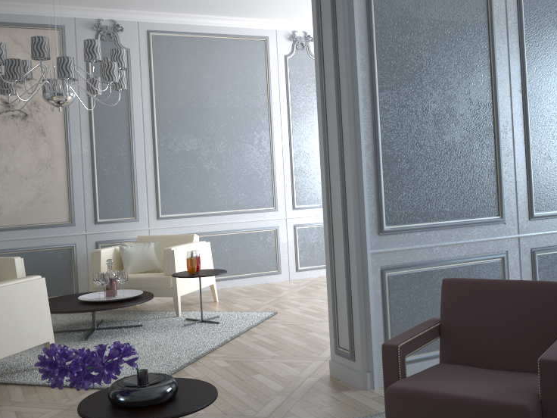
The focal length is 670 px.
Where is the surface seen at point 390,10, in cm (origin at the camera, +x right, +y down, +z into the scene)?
(56, -100, 332)

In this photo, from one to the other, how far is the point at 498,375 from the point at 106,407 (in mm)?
1262

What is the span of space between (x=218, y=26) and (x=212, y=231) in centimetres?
208

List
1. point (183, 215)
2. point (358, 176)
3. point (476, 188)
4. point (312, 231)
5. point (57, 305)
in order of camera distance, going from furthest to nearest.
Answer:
point (312, 231)
point (183, 215)
point (57, 305)
point (476, 188)
point (358, 176)

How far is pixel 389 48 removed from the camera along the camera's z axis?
131 inches

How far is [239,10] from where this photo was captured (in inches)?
257

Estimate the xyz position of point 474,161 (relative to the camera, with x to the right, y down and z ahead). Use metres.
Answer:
(1.04, -0.25, 3.55)

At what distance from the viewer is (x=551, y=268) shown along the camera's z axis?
3.79m

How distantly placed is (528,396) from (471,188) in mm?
1737

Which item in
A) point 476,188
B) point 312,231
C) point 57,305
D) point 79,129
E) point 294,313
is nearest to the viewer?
point 476,188

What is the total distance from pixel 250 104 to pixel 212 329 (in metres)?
2.85

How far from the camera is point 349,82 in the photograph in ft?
10.6

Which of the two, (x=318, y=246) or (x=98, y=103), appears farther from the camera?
(x=318, y=246)

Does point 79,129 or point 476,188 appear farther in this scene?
point 79,129

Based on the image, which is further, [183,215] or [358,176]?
[183,215]

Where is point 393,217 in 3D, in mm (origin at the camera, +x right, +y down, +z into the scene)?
(571, 43, 3334)

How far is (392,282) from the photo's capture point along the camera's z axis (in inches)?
131

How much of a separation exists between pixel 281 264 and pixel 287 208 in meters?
0.59

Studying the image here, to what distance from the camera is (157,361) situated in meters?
4.02

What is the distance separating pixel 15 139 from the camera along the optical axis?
5.99m

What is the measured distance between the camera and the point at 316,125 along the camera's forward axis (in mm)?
7271

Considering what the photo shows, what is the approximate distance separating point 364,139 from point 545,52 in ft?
4.39

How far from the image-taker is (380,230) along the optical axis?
3.29 m
